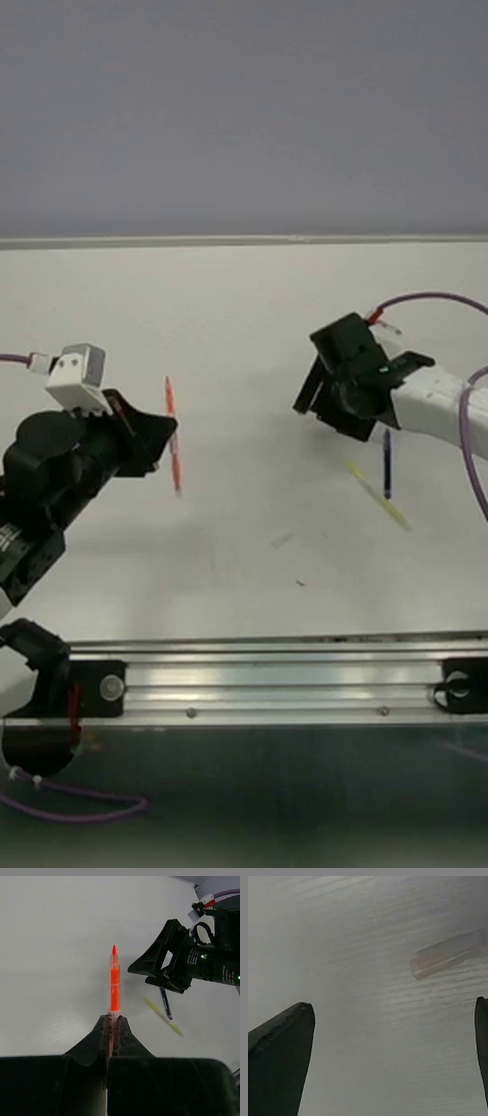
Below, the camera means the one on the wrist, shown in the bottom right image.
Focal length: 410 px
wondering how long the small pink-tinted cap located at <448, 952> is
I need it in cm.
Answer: It's about 3.8 cm long.
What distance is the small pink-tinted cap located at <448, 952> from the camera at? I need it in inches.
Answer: The depth is 7.2 in.
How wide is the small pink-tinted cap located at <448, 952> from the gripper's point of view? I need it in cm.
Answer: Roughly 1.2 cm.
